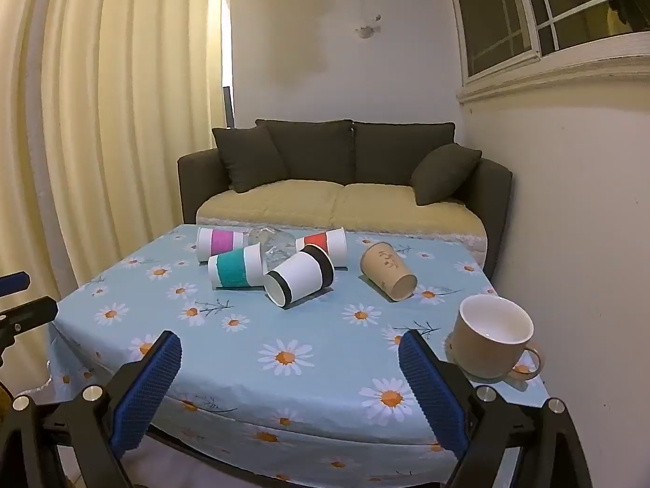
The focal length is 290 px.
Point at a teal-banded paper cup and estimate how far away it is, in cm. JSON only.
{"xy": [237, 268], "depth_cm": 45.4}
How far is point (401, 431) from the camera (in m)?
0.24
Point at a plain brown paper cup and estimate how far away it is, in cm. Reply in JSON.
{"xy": [380, 264], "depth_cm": 43.3}
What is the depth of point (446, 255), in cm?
56.3
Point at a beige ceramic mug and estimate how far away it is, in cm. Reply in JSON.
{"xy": [487, 342], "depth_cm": 23.1}
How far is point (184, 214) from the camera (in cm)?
118.9
